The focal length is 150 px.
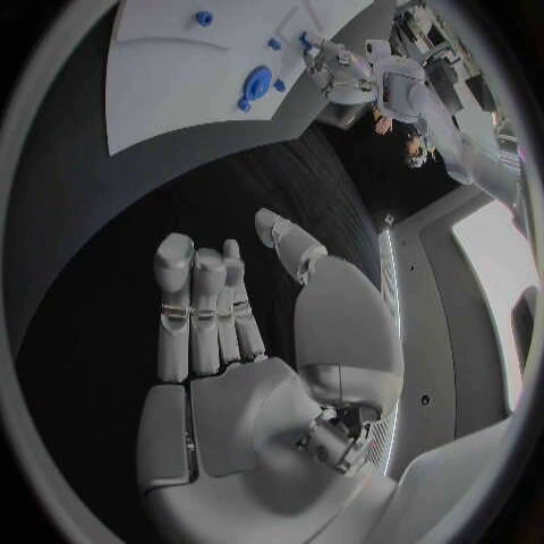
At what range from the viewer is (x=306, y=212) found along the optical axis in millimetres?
1146

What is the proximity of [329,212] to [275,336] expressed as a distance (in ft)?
3.830

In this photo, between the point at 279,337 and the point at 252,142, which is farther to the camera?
the point at 279,337

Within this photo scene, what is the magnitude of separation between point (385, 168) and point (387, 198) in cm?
51.1

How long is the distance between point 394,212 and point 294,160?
274.8cm

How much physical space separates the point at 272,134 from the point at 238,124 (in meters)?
0.237

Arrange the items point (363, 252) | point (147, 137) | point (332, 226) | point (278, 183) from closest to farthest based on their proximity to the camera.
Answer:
point (147, 137) < point (278, 183) < point (332, 226) < point (363, 252)

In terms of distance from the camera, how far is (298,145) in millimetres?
1372

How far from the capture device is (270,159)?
3.342 ft

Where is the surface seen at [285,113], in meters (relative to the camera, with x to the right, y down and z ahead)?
(0.056, -0.404, 0.388)

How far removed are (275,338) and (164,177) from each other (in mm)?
672

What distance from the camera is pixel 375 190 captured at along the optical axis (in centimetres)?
246.6

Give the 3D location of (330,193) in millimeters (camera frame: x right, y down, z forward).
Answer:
(716, -713, 1571)

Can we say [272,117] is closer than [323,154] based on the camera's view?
Yes

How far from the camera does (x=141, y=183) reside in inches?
7.18

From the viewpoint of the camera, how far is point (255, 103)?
0.250 metres

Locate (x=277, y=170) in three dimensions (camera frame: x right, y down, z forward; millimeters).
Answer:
(71, -597, 1037)

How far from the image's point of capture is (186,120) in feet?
0.549

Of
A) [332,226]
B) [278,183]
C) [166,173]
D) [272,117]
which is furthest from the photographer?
[332,226]

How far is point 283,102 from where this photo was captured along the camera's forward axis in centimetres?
32.6

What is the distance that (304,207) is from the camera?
1143 millimetres

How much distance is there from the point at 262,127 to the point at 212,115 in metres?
0.227

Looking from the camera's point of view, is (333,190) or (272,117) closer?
(272,117)
